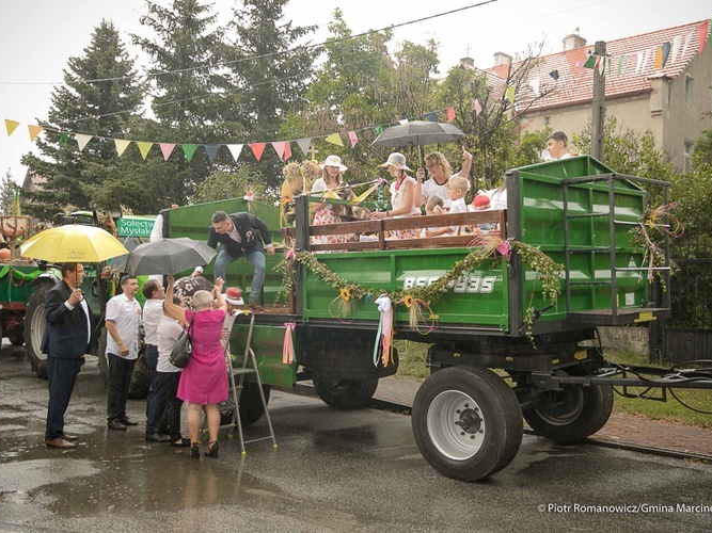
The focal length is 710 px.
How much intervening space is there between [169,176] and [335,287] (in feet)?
82.2

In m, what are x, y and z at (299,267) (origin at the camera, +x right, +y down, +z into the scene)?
(-0.57, 0.01, 7.14)

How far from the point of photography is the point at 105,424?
8420 millimetres

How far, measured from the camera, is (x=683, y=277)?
1121 centimetres

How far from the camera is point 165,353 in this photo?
7387mm

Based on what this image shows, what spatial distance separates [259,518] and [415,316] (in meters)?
2.08

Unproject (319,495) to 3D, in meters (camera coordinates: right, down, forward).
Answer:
(-0.29, 1.85, 5.74)

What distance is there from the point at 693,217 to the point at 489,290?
7.69m

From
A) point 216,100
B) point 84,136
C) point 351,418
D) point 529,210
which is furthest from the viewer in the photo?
point 216,100

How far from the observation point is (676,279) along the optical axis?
37.2 feet

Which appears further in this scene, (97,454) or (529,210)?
(97,454)

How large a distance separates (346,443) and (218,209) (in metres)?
3.35

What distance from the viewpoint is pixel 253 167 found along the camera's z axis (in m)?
32.3

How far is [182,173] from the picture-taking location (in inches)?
1166

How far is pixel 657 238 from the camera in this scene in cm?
1061

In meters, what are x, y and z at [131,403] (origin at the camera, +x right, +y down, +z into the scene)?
(-3.12, 1.91, 9.92)

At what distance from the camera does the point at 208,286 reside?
7916 millimetres

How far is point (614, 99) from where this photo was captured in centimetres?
2540

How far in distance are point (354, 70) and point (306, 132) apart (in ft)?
12.8

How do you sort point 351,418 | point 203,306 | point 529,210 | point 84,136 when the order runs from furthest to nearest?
point 84,136, point 351,418, point 203,306, point 529,210

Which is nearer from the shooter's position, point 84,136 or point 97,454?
point 97,454

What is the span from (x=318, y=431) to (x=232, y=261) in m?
2.23

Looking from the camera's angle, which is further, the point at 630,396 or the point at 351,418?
the point at 351,418
